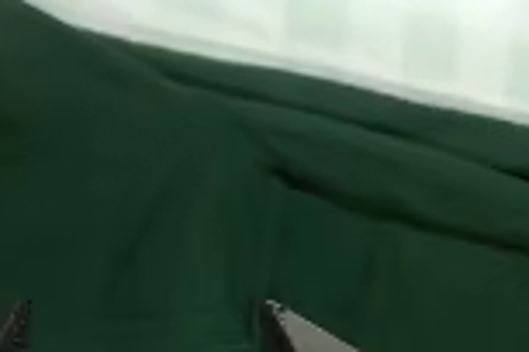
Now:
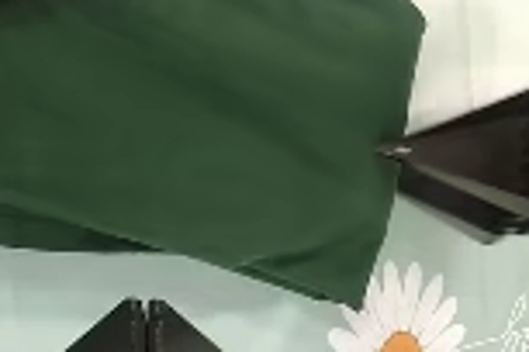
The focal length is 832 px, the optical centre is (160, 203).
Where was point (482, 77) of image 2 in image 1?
out of view
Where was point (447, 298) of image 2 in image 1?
out of view
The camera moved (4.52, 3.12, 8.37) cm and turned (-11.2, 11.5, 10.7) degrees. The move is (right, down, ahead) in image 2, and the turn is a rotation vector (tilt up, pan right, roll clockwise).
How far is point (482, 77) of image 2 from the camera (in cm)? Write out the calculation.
In image 1: out of view, so can't triangulate
Depth by eye ≈ 51.9 cm
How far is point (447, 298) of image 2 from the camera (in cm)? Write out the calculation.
In image 1: out of view, so can't triangulate
Depth by eye ≈ 49.6 cm
